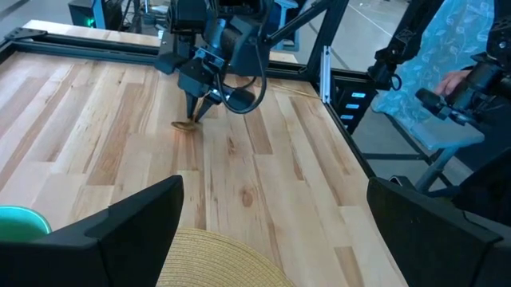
> From the tips of the fingers, how far forward along the approach axis is the green cup seen at x=24, y=224?
A: 3.4 inches
B: 1.5 inches
A
> What's the planar correction from the current tool axis to the green cup seen at x=24, y=224?
A: right 8.3 inches / down 3.3 inches
B: left 8.3 inches / up 3.3 inches
C: right 8.3 inches / up 3.3 inches
D: left 8.3 inches / down 3.3 inches
D
